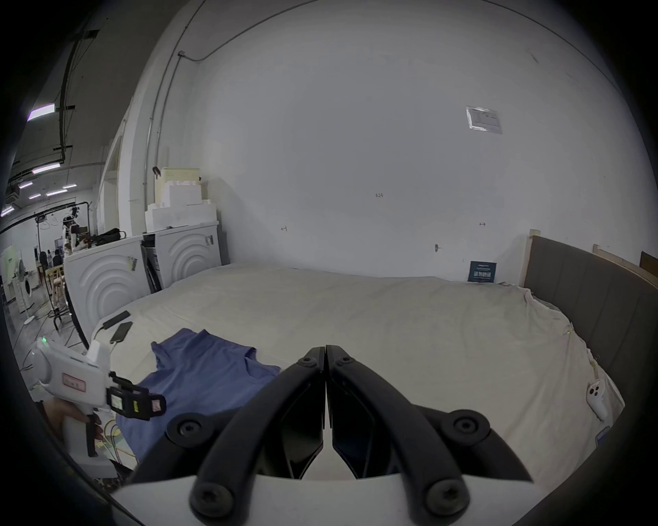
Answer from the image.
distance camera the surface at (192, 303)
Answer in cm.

That's 72.8 centimeters.

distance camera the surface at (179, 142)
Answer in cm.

That's 151.3 centimeters.

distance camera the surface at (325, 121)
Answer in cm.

That's 102.0 centimeters.

